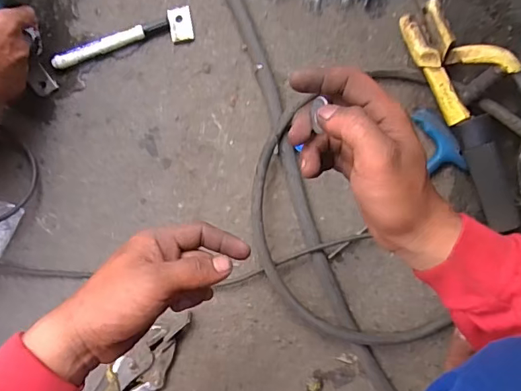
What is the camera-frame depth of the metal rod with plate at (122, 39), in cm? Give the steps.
Opposite edges: (50, 60), (194, 28)
Physical span across the line of sight ≈ 16.8 cm
Span in pixels = √((194 - 50)² + (60 - 28)²) = 148 px
Focal length ≈ 460 px
Distance from the camera = focal length × physical span / span in pixels = 460 × 16.8 / 148 = 52.2 cm
